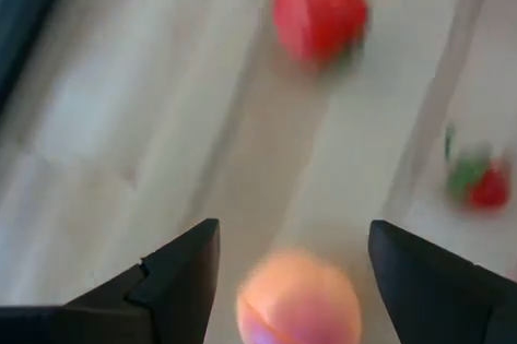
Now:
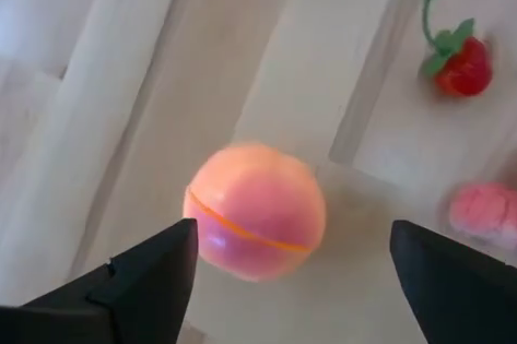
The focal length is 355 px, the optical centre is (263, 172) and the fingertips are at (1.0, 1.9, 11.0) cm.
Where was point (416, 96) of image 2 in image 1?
[444, 210]
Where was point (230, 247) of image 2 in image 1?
out of view
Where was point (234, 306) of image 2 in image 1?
out of view
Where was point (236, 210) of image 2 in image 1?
[284, 316]
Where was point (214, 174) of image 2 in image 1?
[265, 282]
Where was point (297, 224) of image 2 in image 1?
[337, 328]
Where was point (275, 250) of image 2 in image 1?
out of view
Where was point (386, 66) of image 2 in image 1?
[415, 181]
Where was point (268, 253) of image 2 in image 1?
out of view
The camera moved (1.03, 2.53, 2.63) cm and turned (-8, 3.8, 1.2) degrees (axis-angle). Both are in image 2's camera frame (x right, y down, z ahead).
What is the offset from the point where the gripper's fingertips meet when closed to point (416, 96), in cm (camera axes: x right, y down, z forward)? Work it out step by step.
Match in image 1: (444, 210)
Lens distortion: small
Corrected for the turn = (444, 210) rotated by (8, -3.8, -1.2) degrees = (415, 156)
Shift in y = 156 − 96 = 60 px
Pixels from centre = 156 − 172 = -16 px
Depth = (focal length × move down − pixels from centre × move ahead) ÷ shift = (355 × 2.53 − (-16) × 2.63) ÷ 60 = (898.15 − (-42.08)) ÷ 60 = 940.23 ÷ 60 = 15.7 cm
Right of the camera = (x − centre x) × depth ÷ focal length = (416 − 263) × 15.7 ÷ 355 = 6.8 cm
Down from the camera = (y − centre y) × depth ÷ focal length = (96 − 172) × 15.7 ÷ 355 = -3.4 cm
Offset = (right, down, depth) − fingertips = (6.8, -3.4, 15.7) − (1.0, 1.9, 11.0) = (5.8, -5.3, 4.7) cm
Between the fingers? no
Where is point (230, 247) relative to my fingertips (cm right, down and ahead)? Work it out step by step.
Match in image 1: out of view, so can't triangulate
Estimated depth ≈ 13.1 cm
Right of the camera = (x − centre x) × depth ÷ focal length = (230 − 263) × 13.1 ÷ 355 = -1.2 cm
Down from the camera = (y − centre y) × depth ÷ focal length = (247 − 172) × 13.1 ÷ 355 = 2.8 cm
Offset = (right, down, depth) − fingertips = (-1.2, 2.8, 13.1) − (1.0, 1.9, 11.0) = (-2.2, 0.9, 2.1) cm
Between the fingers? no
